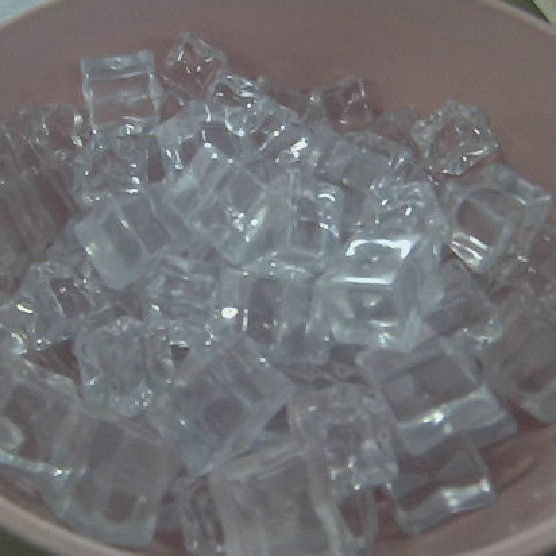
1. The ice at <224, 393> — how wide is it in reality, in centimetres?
2.9 centimetres
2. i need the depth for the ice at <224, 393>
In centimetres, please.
14.8 centimetres
